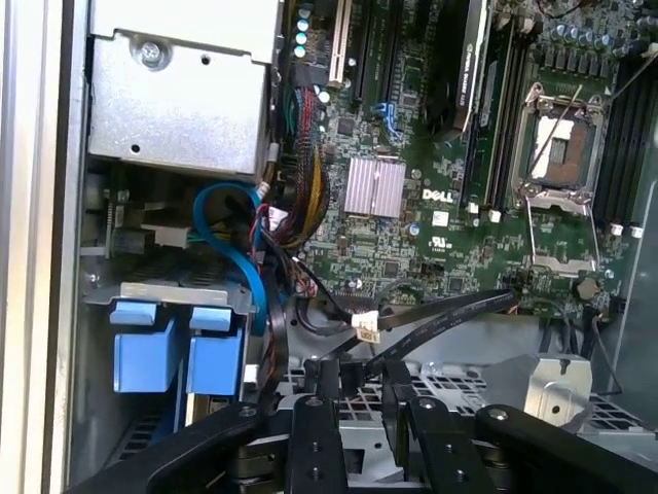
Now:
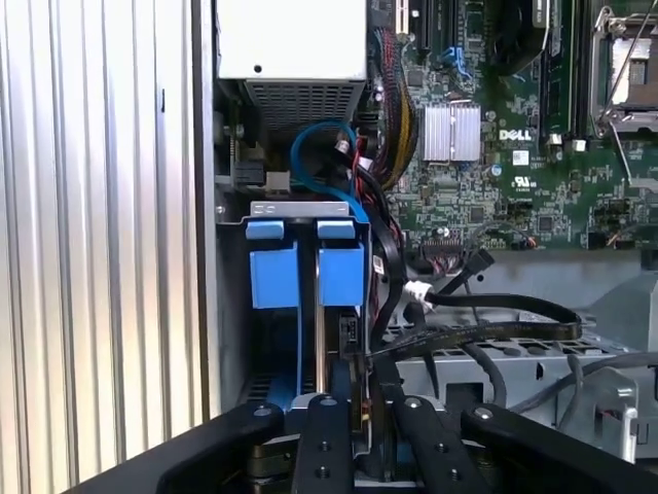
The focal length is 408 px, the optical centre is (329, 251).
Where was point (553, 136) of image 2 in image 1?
[471, 204]
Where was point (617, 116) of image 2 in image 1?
[533, 191]
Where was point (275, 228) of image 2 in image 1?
[143, 316]
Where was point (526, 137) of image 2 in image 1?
[448, 199]
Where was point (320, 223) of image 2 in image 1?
[196, 310]
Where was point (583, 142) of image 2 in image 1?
[498, 214]
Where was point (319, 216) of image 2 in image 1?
[195, 303]
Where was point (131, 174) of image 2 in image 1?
[28, 185]
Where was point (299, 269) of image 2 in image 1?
[171, 352]
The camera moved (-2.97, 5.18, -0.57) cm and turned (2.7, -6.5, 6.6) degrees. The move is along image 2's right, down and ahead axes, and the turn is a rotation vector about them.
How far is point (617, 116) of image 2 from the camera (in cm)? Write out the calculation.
Match in image 1: (533, 191)
Lens distortion: small
Corrected for the turn = (533, 191) rotated by (-2.7, 6.5, -6.6) degrees = (585, 180)
Disparity in y = 180 − 116 = 64 px
Pixels from centre = 180 − 251 = -71 px
Depth = (focal length × move down − pixels from centre × move ahead) / disparity = (408 × 5.18 − (-71) × (-0.57)) / 64 = (2113.44 − 40.47) / 64 = 2072.97 / 64 = 32.4 cm
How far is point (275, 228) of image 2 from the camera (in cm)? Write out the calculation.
Match in image 1: (143, 316)
Lens distortion: small
Corrected for the turn = (143, 316) rotated by (-2.7, 6.5, -6.6) degrees = (204, 350)
Disparity in y = 350 − 228 = 122 px
Pixels from centre = 350 − 251 = 99 px
Depth = (focal length × move down − pixels from centre × move ahead) / disparity = (408 × 5.18 − 99 × (-0.57)) / 122 = (2113.44 − (-56.43)) / 122 = 2169.87 / 122 = 17.8 cm
